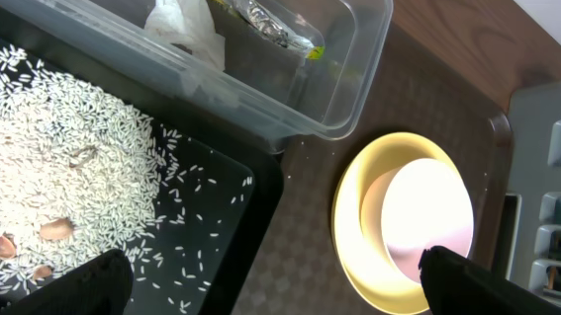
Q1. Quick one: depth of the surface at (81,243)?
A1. Approximately 23.1 centimetres

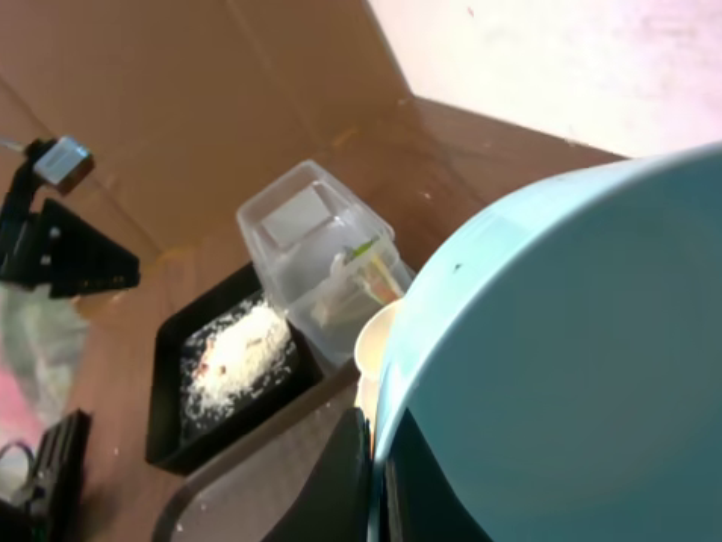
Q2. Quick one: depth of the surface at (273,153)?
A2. Approximately 99.8 centimetres

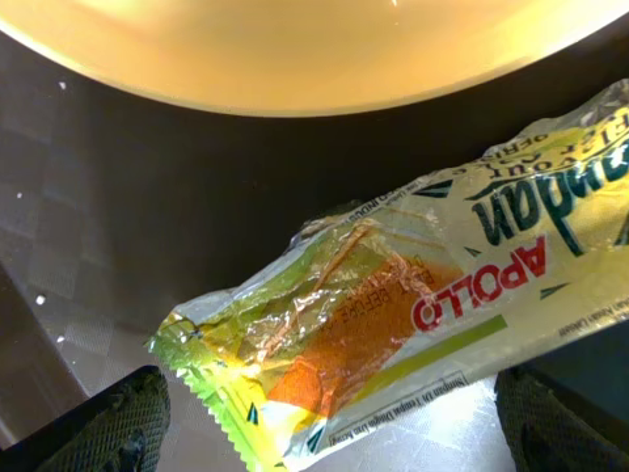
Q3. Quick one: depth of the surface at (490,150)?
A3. Approximately 8.8 centimetres

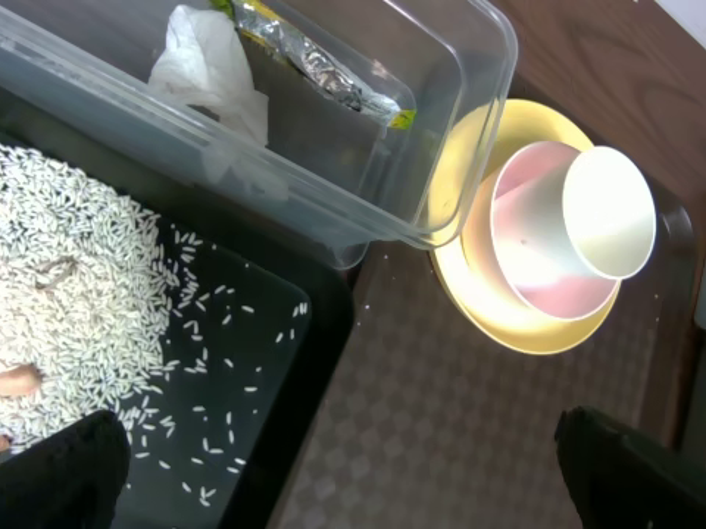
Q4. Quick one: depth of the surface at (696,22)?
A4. Approximately 48.5 centimetres

